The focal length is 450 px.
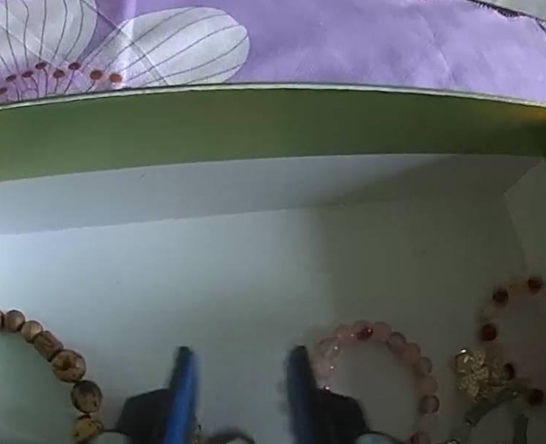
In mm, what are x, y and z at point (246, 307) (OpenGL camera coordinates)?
(-9, -32, -164)

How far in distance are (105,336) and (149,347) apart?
1.6cm

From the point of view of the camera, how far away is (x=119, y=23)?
0.735ft

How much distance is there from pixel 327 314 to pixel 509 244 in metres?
0.109

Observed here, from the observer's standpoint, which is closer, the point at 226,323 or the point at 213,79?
the point at 226,323

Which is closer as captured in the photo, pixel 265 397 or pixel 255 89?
pixel 255 89

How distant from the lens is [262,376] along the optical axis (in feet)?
0.505

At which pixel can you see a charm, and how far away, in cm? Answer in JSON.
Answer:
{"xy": [482, 374], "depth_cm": 17.0}

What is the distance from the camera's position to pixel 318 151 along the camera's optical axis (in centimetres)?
15.3

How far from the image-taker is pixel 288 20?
254 millimetres

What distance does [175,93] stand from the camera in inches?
4.45

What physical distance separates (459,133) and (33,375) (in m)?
0.178

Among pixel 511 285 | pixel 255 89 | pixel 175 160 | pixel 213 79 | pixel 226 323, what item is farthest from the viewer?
pixel 213 79

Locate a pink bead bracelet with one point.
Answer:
(394, 345)

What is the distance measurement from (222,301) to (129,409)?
75mm

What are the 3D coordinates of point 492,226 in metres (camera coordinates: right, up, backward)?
(0.110, -0.001, -0.208)

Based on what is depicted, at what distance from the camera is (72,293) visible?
0.152m

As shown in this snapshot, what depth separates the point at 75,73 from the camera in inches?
7.86

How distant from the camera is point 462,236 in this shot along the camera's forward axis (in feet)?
0.658
